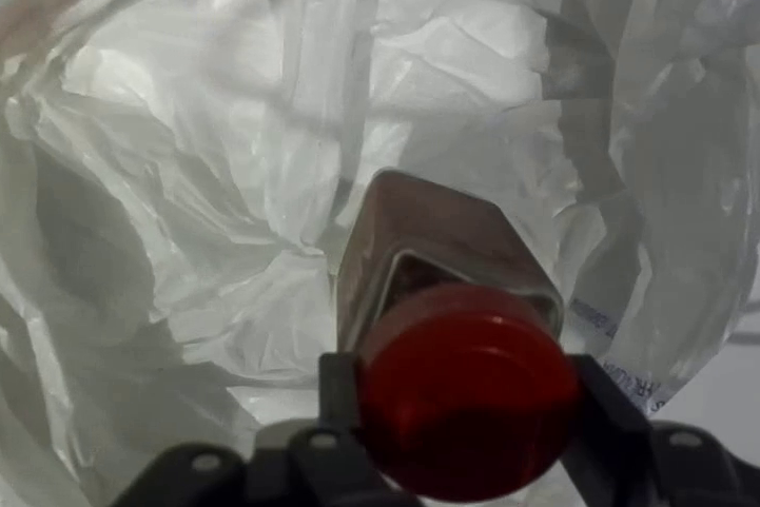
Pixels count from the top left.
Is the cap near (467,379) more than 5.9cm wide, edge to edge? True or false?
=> False.
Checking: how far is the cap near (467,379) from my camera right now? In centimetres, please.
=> Approximately 14.4cm.
